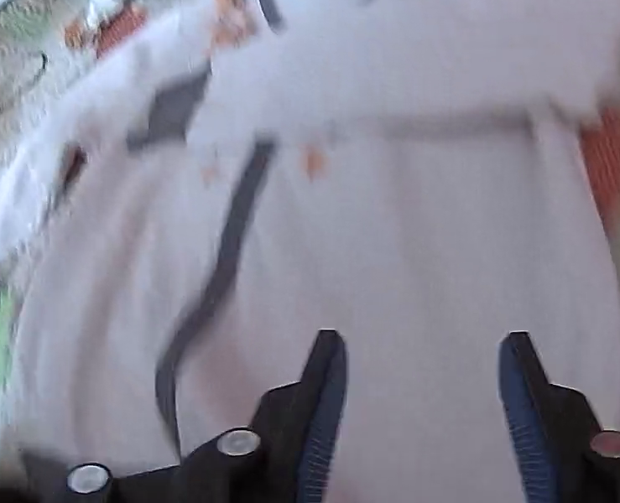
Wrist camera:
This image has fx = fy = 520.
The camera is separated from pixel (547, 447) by 7 cm.
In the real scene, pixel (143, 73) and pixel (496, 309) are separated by 41 cm, point to point.
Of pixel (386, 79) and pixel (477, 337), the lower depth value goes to pixel (477, 337).
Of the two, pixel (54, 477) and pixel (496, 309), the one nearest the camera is pixel (496, 309).
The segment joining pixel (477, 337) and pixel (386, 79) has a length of 17 cm.
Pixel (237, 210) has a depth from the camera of 32 cm.
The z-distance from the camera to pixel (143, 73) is 48 cm.
